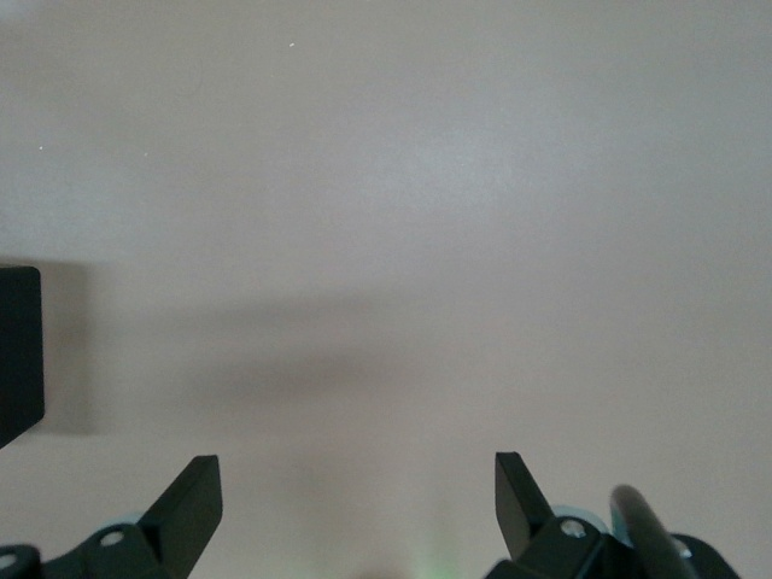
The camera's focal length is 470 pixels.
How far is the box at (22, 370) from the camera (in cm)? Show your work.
True size ≈ 22.1 cm
Endpoints: (22, 267), (22, 433)
Apparent size = 433 - 267 = 166 px
Depth = focal length × true size / apparent size = 470 × 22.1 / 166 = 62.6 cm
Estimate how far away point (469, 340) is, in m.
0.652
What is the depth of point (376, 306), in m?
0.644
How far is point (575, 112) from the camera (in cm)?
60.6
